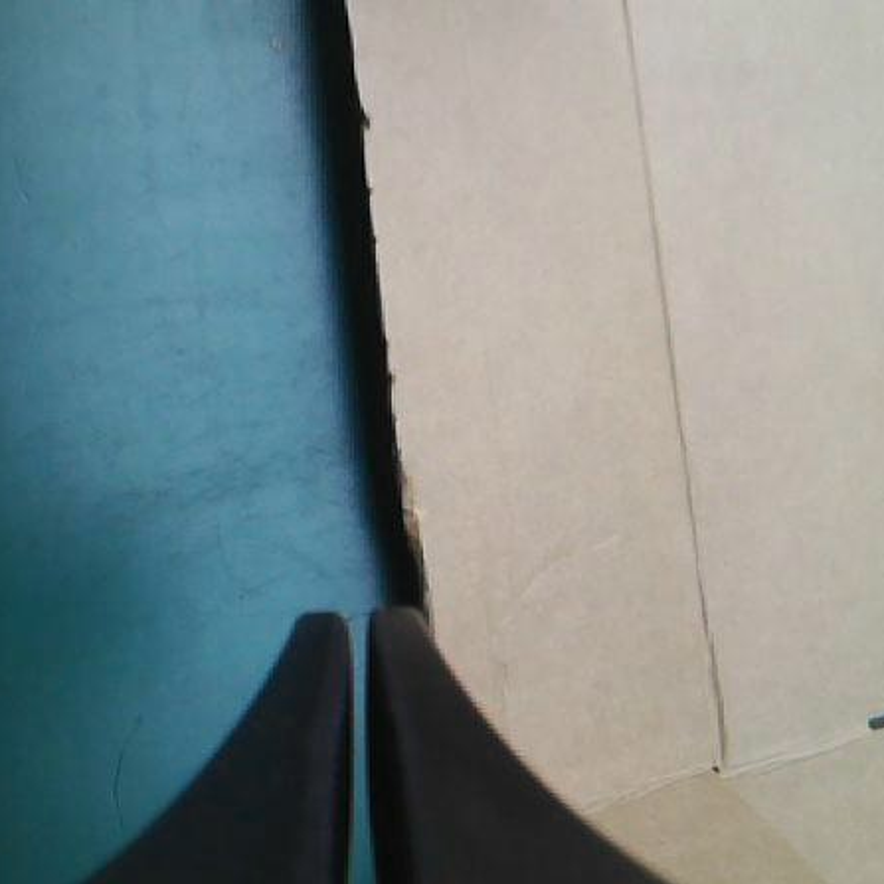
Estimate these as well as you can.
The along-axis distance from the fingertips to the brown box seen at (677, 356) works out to 178 millimetres.
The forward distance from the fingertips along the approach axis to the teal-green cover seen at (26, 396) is 115 millimetres.
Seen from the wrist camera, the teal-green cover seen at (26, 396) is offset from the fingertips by 76 millimetres left.
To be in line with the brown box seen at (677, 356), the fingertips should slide 97 millimetres right.
